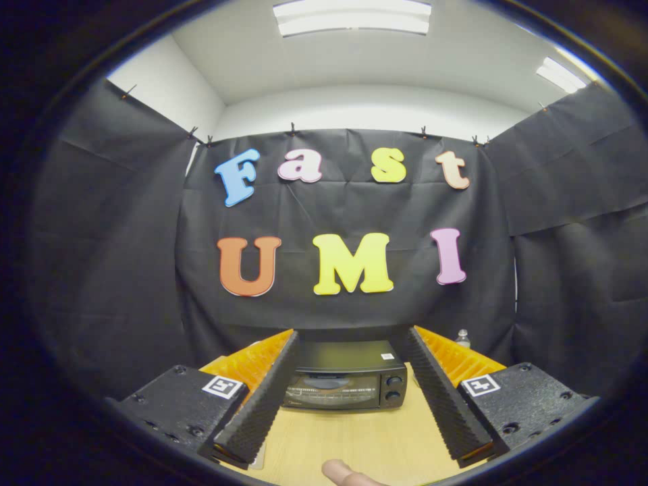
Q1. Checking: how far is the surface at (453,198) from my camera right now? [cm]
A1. About 96.9 centimeters

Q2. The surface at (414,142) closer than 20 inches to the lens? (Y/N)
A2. N

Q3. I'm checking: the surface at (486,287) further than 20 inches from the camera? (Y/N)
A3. Y

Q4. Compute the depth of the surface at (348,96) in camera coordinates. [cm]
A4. About 135.2 centimeters

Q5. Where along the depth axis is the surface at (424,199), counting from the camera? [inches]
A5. About 39.3 inches

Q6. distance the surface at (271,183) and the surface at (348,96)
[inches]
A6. About 43.9 inches

